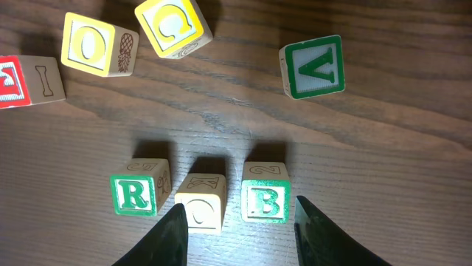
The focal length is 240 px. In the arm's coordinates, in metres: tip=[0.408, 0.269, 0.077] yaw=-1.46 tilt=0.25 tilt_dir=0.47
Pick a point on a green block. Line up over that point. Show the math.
Green block: at (312, 65)
Spot straight below the gripper: (242, 165)
Offset right in the picture ≈ 0.037 m
Offset up in the picture ≈ 0.062 m
Picture right, in the arm's axes = (cos(yaw), sin(yaw)) = (cos(-1.46), sin(-1.46)) = (0.111, -0.994)
Picture up, in the arm's axes = (-sin(yaw), cos(yaw)) = (0.994, 0.111)
Move = offset right × picture right + offset up × picture up = 0.037 × (0.111, -0.994) + 0.062 × (0.994, 0.111) = (0.066, -0.030) m
Target = tip + move = (0.408, 0.269) + (0.066, -0.030) = (0.474, 0.239) m
Distance to move = √(0.066² + (-0.030)²) = 0.072 m
Lined up before moving (within 0.02 m)? 0.072 ≥ 0.02, so no
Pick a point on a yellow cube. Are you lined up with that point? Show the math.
Yellow cube: at (99, 43)
Spot straight below the gripper: (242, 165)
Offset right in the picture ≈ -0.081 m
Offset up in the picture ≈ 0.074 m
Picture right, in the arm's axes = (cos(yaw), sin(yaw)) = (cos(-1.46), sin(-1.46)) = (0.111, -0.994)
Picture up, in the arm's axes = (-sin(yaw), cos(yaw)) = (0.994, 0.111)
Move = offset right × picture right + offset up × picture up = -0.081 × (0.111, -0.994) + 0.074 × (0.994, 0.111) = (0.065, 0.089) m
Target = tip + move = (0.408, 0.269) + (0.065, 0.089) = (0.473, 0.358) m
Distance to move = √(0.065² + 0.089²) = 0.110 m
Lined up (within 0.02 m)? 0.110 ≥ 0.02, so no
